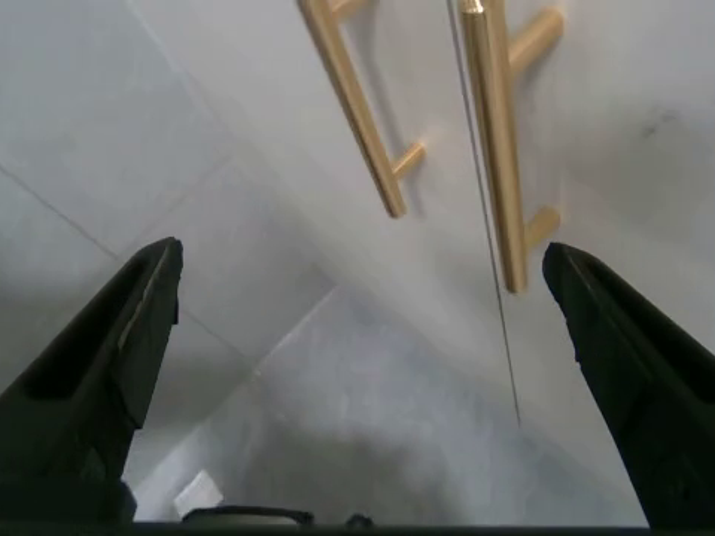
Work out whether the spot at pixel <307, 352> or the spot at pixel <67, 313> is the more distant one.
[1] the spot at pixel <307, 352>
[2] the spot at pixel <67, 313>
[1] the spot at pixel <307, 352>
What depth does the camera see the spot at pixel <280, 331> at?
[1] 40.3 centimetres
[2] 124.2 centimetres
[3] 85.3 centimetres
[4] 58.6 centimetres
[3] 85.3 centimetres
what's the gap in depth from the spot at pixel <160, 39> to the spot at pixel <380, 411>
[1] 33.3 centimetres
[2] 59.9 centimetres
[1] 33.3 centimetres
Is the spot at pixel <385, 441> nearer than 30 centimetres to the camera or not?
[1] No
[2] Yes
[1] No
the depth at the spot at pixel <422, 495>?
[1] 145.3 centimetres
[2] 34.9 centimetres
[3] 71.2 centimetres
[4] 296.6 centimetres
[3] 71.2 centimetres
